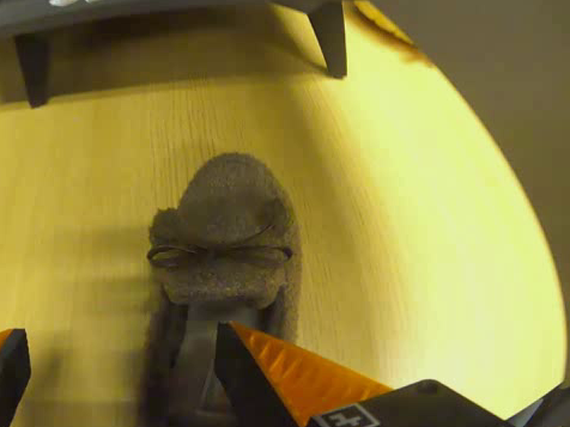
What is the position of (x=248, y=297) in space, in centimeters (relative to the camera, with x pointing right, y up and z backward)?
(-1.7, -5.1, -20.7)

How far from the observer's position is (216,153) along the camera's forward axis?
31.9 cm

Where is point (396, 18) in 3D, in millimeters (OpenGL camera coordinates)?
(90, 140, -231)

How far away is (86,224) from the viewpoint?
26.6 cm

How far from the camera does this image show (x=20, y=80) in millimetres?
340

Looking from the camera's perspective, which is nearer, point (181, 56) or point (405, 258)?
point (405, 258)

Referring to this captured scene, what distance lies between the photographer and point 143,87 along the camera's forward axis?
1.156 feet

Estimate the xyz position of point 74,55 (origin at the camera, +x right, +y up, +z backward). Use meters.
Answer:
(-0.231, 0.213, -0.372)

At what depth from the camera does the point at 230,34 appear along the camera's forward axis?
417 mm

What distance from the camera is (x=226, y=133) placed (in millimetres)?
333

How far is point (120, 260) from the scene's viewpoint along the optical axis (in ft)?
0.842

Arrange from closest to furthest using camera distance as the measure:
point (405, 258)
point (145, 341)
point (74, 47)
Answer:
point (145, 341)
point (405, 258)
point (74, 47)

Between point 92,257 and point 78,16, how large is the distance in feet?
0.699

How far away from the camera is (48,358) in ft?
0.694

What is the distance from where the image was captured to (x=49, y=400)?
0.199 meters

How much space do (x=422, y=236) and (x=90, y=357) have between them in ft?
0.856

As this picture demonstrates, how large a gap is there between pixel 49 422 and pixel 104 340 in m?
0.079

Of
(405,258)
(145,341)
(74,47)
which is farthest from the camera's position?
(74,47)

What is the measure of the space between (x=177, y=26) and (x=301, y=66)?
0.549 ft

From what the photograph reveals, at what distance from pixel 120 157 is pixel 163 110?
2.79 inches

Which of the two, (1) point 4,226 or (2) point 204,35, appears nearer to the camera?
(1) point 4,226

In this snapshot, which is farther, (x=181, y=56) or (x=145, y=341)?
(x=181, y=56)

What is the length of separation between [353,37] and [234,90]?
0.634 feet
